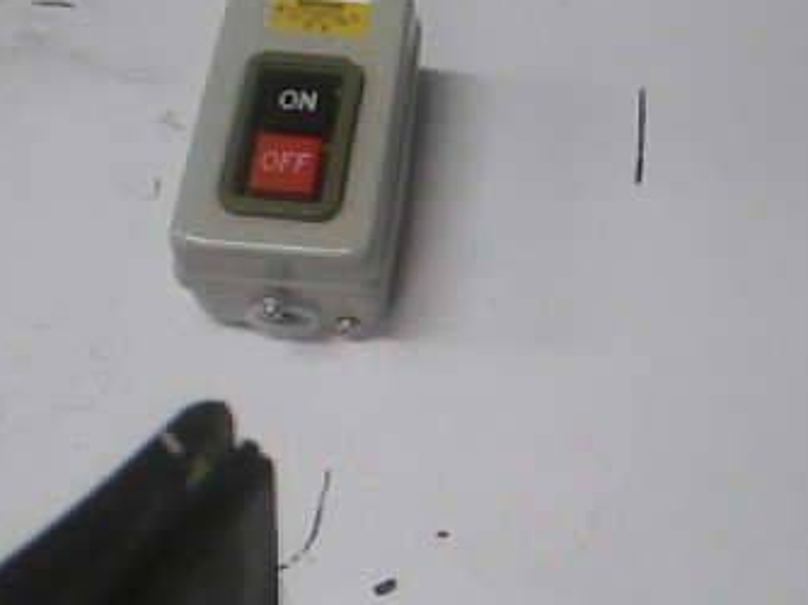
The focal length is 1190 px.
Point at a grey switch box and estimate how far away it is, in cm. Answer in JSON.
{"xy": [284, 235], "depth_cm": 31.3}
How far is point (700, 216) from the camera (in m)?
0.38
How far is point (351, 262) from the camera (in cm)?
31.4
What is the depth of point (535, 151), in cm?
38.9
